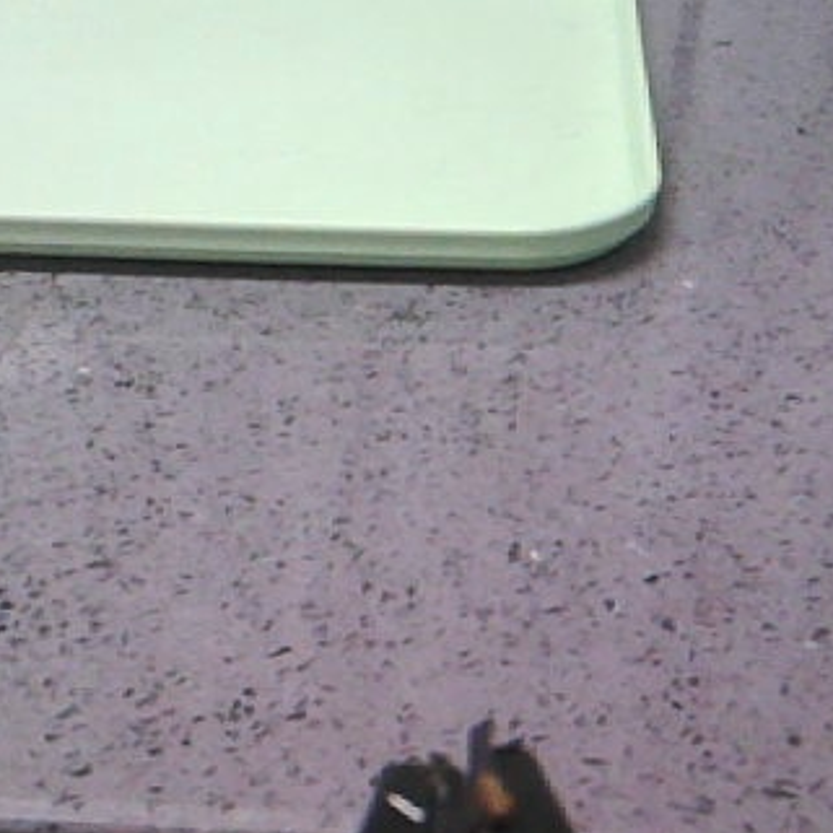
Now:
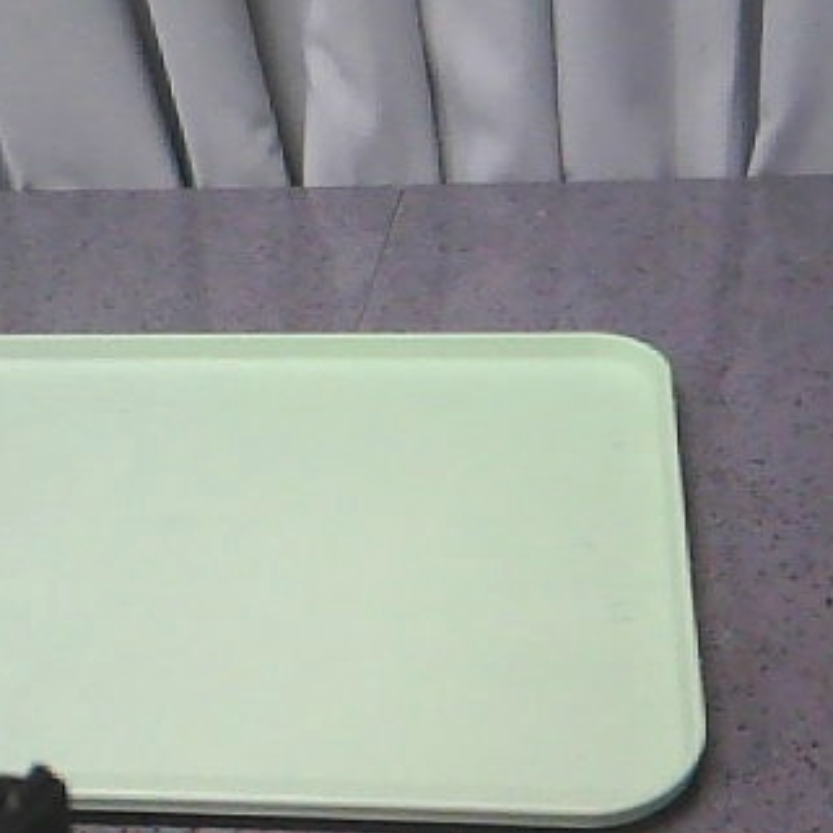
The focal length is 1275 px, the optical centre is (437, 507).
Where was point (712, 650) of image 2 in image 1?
[669, 160]
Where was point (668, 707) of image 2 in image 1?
[617, 189]
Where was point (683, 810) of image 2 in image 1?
[631, 264]
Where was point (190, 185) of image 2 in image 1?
out of view
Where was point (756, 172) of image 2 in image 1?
out of view
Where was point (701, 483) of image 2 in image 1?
[661, 55]
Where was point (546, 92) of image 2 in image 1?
out of view
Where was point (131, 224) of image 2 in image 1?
out of view
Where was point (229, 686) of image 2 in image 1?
[111, 171]
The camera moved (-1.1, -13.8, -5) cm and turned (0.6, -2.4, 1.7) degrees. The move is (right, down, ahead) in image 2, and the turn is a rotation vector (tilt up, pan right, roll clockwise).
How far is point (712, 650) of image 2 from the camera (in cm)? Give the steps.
In image 1: (669, 160)
Lens distortion: small
Without the rotation = (669, 160) rotated by (-0.6, 2.4, -1.7) degrees = (714, 164)
Shift in y = 164 - 650 = -486 px
Pixels from centre = 164 - 507 = -343 px
Depth = (focal length * move down - pixels from centre * move ahead) / shift = (1275 * (-13.8) - (-343) * (-5)) / (-486) = (-17595 - 1715) / (-486) = -19310 / (-486) = 39.7 cm
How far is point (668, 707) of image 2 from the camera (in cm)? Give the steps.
In image 1: (617, 189)
Lens distortion: small
Without the rotation = (617, 189) rotated by (-0.6, 2.4, -1.7) degrees = (662, 195)
Shift in y = 195 - 707 = -512 px
Pixels from centre = 195 - 507 = -312 px
Depth = (focal length * move down - pixels from centre * move ahead) / shift = (1275 * (-13.8) - (-312) * (-5)) / (-512) = (-17595 - 1560) / (-512) = -19155 / (-512) = 37.4 cm
